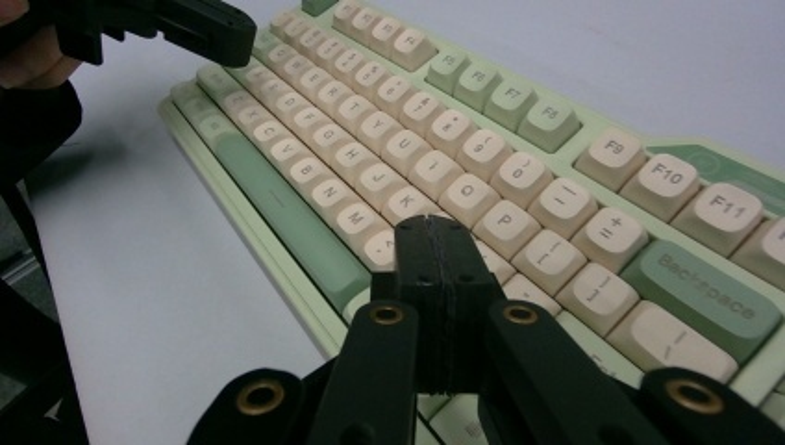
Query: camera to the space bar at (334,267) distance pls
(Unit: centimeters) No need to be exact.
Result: 15 centimeters
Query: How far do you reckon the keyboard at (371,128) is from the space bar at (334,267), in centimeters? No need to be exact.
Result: 7 centimeters
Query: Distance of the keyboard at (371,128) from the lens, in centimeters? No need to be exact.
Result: 18 centimeters
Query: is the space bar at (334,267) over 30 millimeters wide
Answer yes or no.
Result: No
